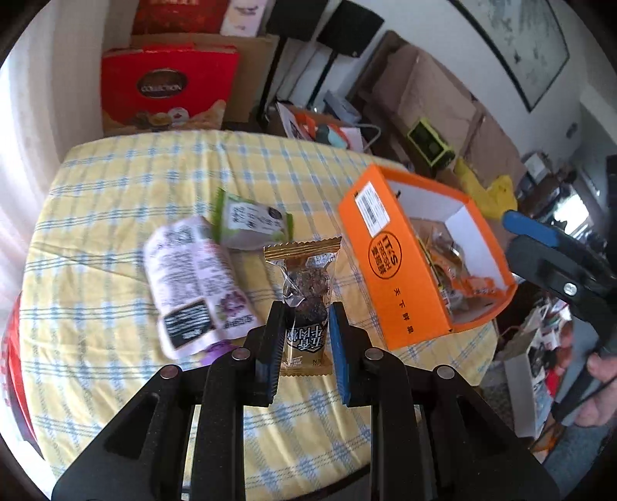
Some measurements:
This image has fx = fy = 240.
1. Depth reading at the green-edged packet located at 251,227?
19.5 cm.
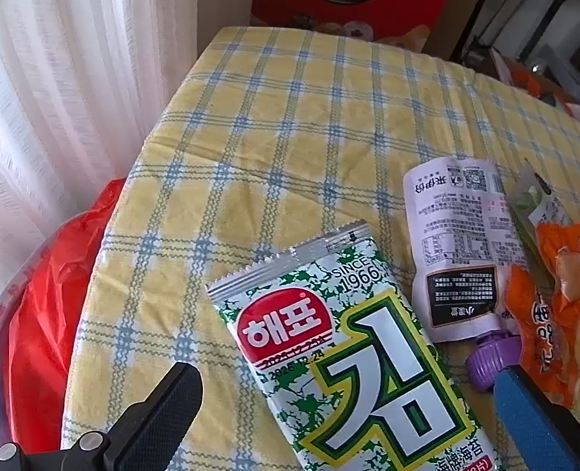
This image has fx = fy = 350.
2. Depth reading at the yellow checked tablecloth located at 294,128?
21.0 cm.
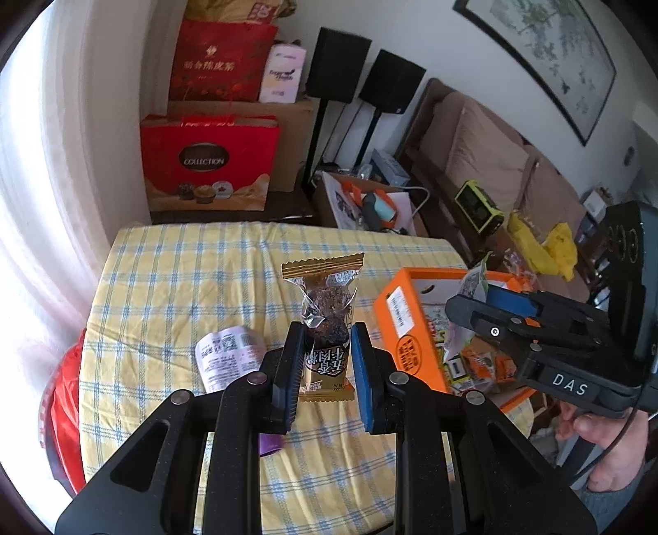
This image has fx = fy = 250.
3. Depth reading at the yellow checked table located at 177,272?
26.9 cm.
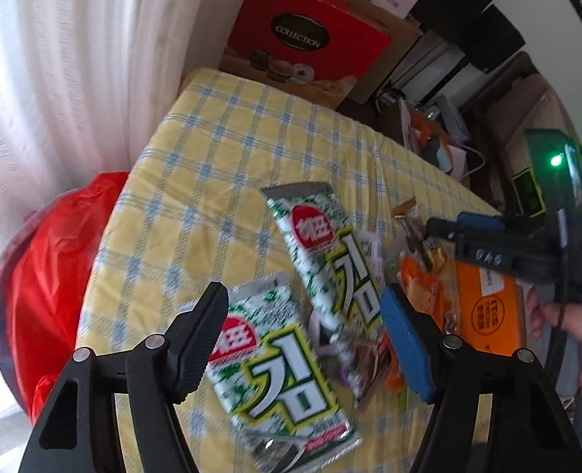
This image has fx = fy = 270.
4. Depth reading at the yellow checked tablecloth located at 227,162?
22.2 cm.
